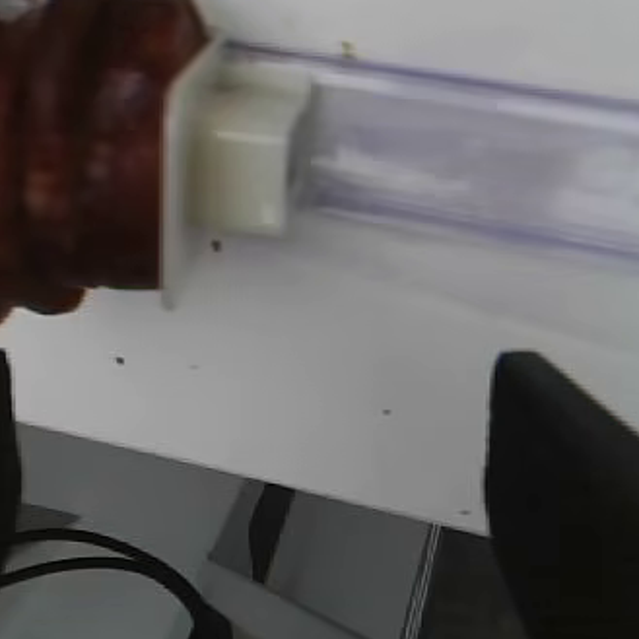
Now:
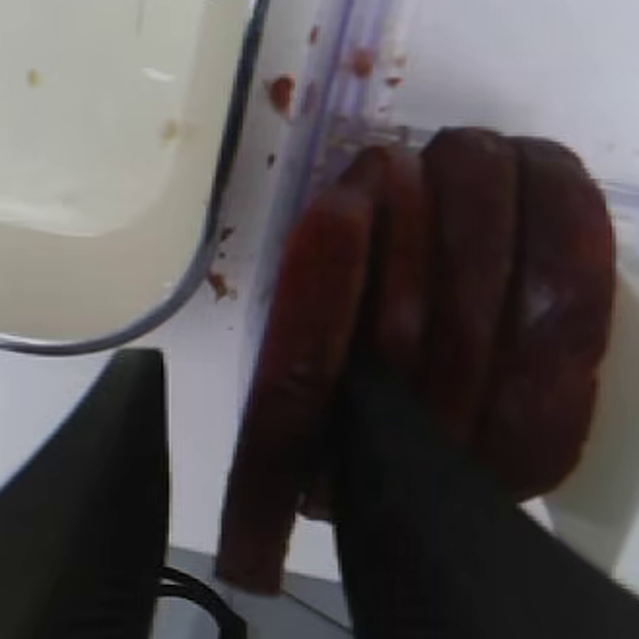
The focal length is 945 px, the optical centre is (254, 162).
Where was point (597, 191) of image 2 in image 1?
[180, 7]
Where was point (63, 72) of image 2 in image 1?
out of view
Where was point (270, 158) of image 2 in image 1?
hidden
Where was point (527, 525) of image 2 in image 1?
on the gripper
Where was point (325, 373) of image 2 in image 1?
out of view
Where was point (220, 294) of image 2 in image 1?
hidden
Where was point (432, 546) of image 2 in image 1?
on the gripper
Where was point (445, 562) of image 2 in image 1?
on the gripper
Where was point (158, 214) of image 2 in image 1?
out of view
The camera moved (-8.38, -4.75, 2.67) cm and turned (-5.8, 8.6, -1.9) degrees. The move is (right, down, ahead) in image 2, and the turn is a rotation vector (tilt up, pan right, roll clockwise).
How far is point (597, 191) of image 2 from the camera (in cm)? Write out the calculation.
In image 1: (180, 7)
Lens distortion: small
Corrected for the turn = (180, 7) rotated by (5.8, -8.6, 1.9) degrees = (38, -103)
Shift in x = 38 − 597 = -559 px
Pixels from centre = 38 − 254 = -216 px
Depth = (focal length × move right − pixels from centre × move ahead) / shift = (945 × (-8.38) − (-216) × 2.67) / (-559) = (-7919.1 − (-576.72)) / (-559) = -7342.38 / (-559) = 13.1 cm
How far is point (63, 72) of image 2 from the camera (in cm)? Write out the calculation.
In image 1: out of view, so can't triangulate
Estimated depth ≈ 16.6 cm
